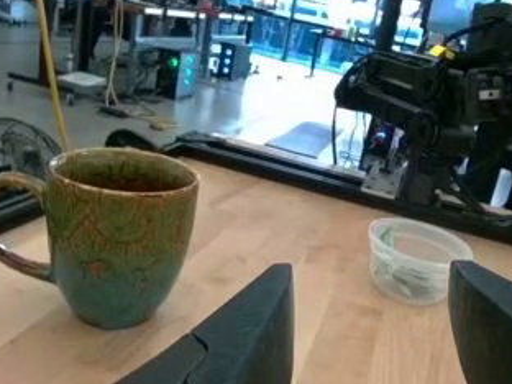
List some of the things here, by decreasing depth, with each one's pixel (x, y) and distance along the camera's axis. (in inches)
- computer tower: [232, 61], 220.4 in
- computer tower: [178, 73], 209.4 in
- clear plastic container: [409, 260], 19.9 in

